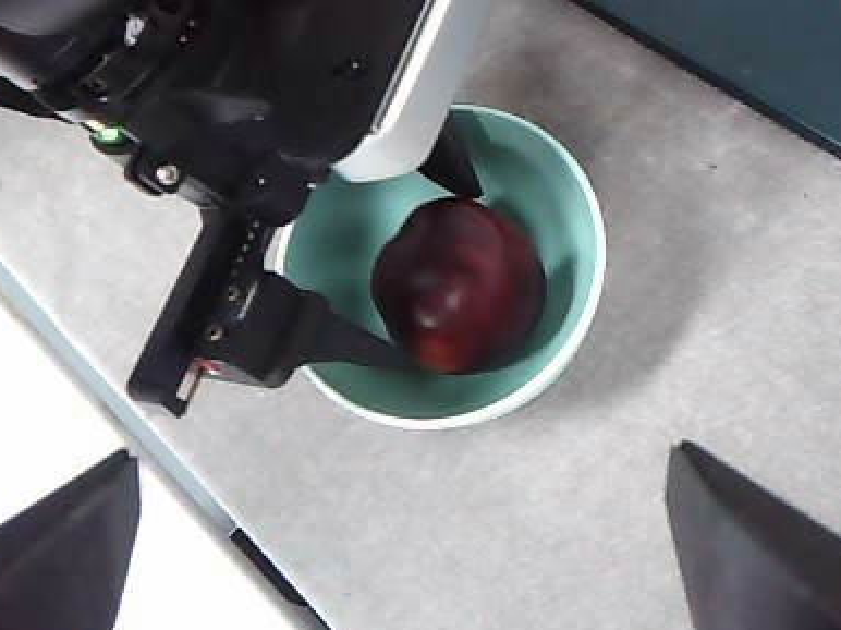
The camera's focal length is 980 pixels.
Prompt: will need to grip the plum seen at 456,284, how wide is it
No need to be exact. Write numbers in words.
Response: Two inches.

